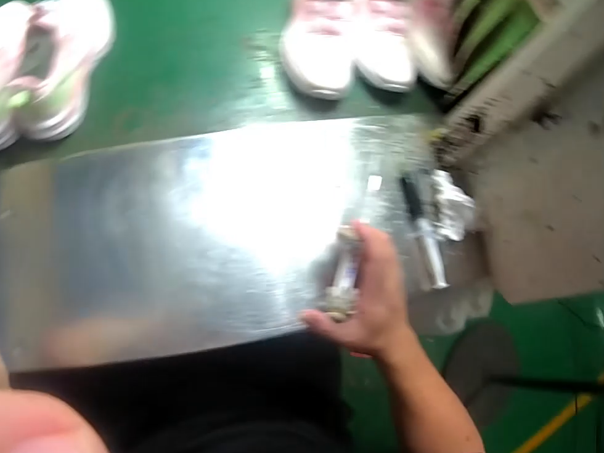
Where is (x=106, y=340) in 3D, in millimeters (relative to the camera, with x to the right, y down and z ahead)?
(-192, 119, 335)

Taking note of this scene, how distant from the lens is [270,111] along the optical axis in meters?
0.47

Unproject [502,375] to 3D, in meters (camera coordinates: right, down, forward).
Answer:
(0.739, 0.509, 1.137)

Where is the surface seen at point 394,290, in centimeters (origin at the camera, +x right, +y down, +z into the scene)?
(9.4, 6.3, 36.9)

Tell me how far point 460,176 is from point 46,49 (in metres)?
0.53

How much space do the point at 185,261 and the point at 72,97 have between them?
0.24m

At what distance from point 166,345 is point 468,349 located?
1.09 metres

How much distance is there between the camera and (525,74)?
0.32m

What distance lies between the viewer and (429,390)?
0.37 metres

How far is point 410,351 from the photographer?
1.235 feet

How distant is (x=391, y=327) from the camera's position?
37.0 cm

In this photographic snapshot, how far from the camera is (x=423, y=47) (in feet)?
1.67

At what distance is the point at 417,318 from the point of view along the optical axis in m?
0.97

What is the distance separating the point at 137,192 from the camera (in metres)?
0.38

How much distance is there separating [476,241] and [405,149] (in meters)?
0.15

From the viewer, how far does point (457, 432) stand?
355 mm
